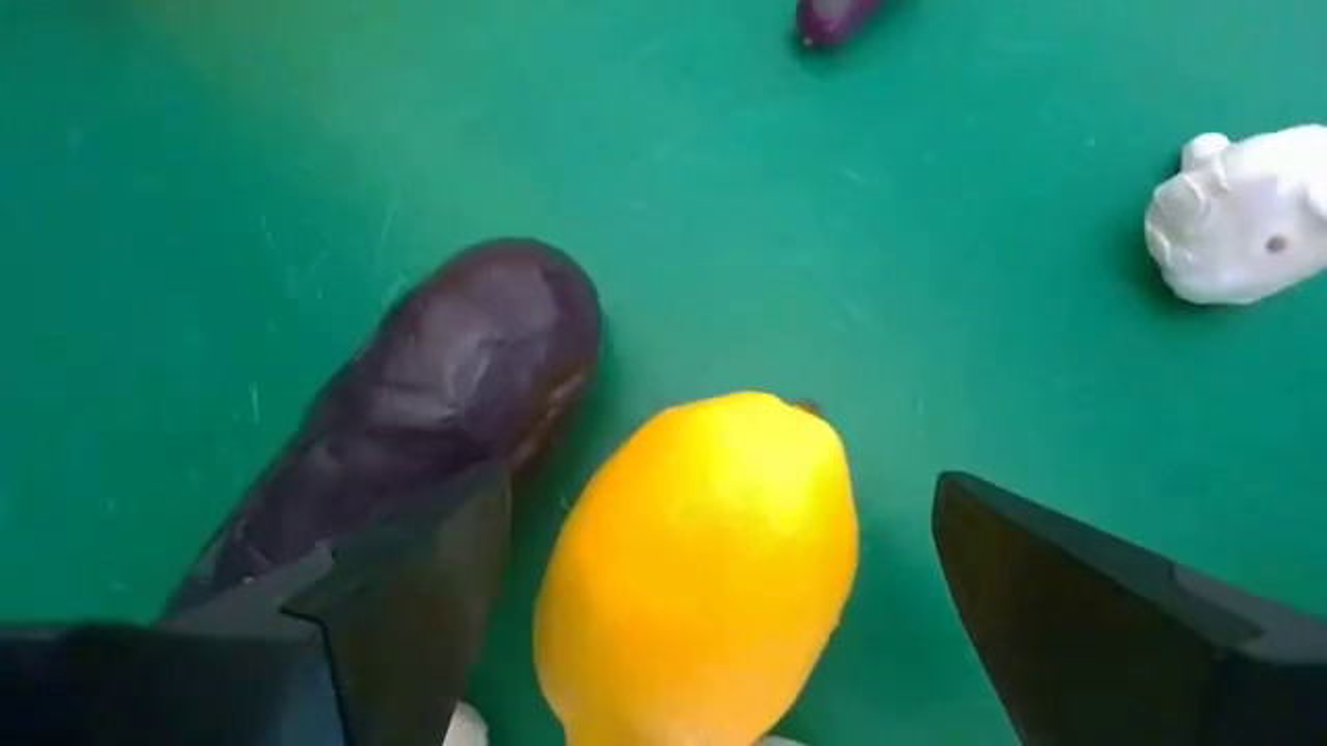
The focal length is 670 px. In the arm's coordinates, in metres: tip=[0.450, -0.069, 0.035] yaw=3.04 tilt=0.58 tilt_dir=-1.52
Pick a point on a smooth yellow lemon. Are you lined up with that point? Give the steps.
Smooth yellow lemon: pixel (695, 560)
Spot straight below the gripper: (733, 489)
Gap right in the picture ~ -0.005 m
Gap up in the picture ~ -0.011 m
Picture right, in the arm's axes = (cos(yaw), sin(yaw)) = (cos(3.04), sin(3.04)) = (-0.995, 0.101)
Picture up, in the arm's axes = (-sin(yaw), cos(yaw)) = (-0.101, -0.995)
Move = gap right * picture right + gap up * picture up = -0.005 * (-0.995, 0.101) + (-0.011) * (-0.101, -0.995) = (0.006, 0.010) m
Target = tip + move = (0.450, -0.069) + (0.006, 0.010) = (0.456, -0.059) m
Length of the move = sqrt(0.006**2 + 0.010**2) = 0.012 m
Lined up (within 0.02 m)? 0.012 < 0.02, so yes
